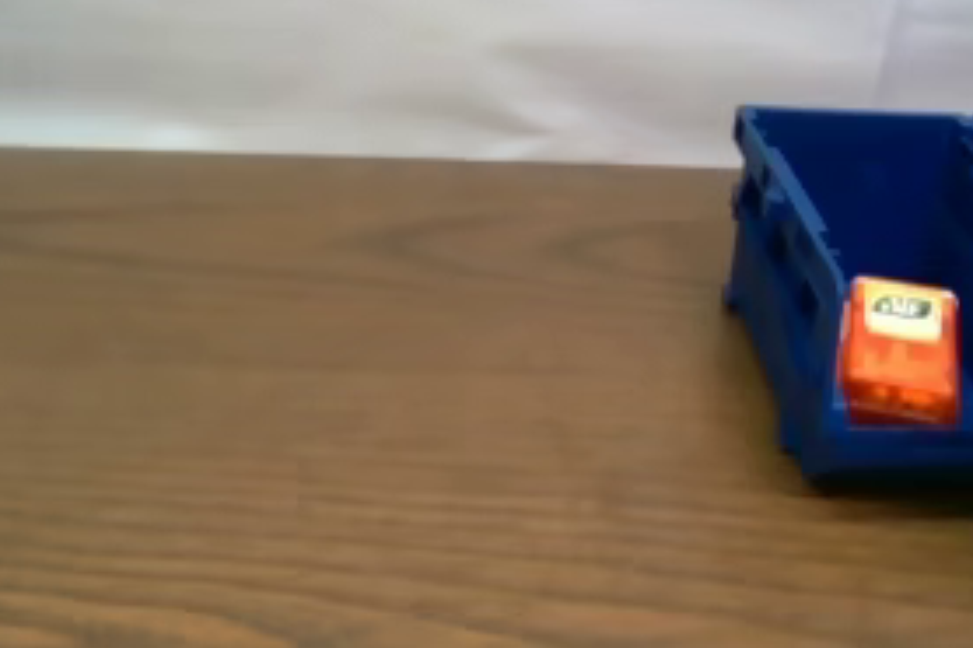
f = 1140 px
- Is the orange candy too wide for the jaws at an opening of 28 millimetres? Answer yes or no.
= yes
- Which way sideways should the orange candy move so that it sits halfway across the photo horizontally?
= left
